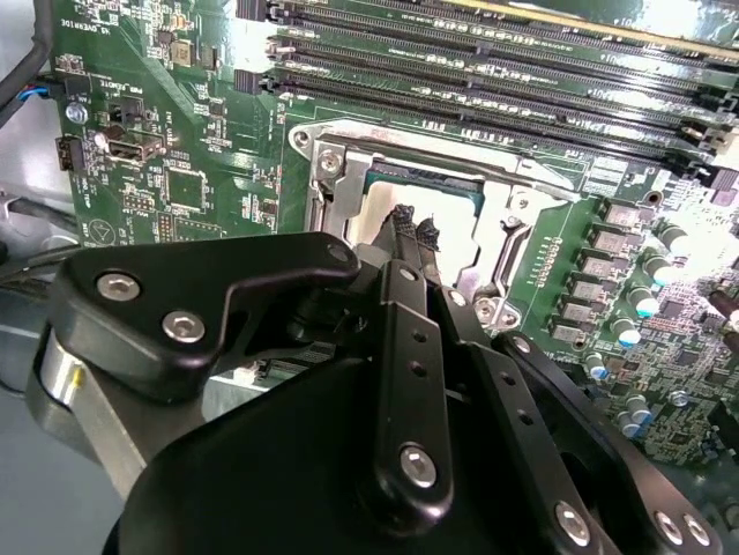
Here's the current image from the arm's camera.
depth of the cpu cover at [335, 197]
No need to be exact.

17 centimeters

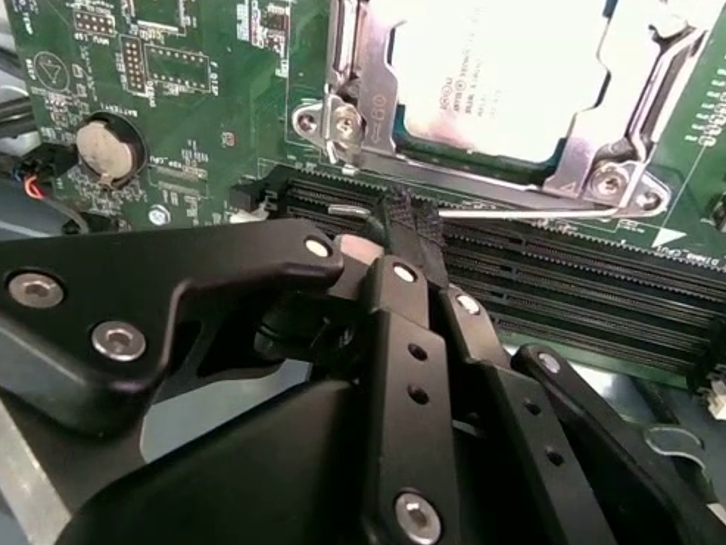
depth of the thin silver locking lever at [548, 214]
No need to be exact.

16 centimeters

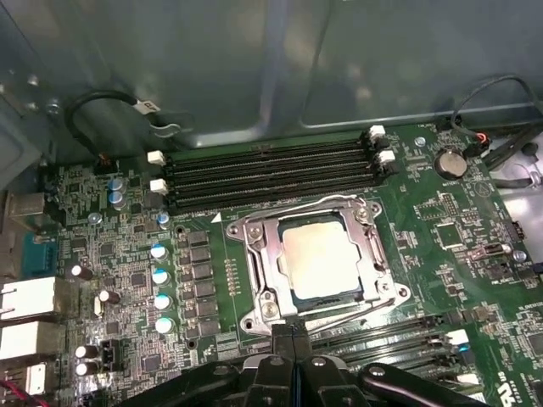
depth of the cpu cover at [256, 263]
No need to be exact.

20 centimeters

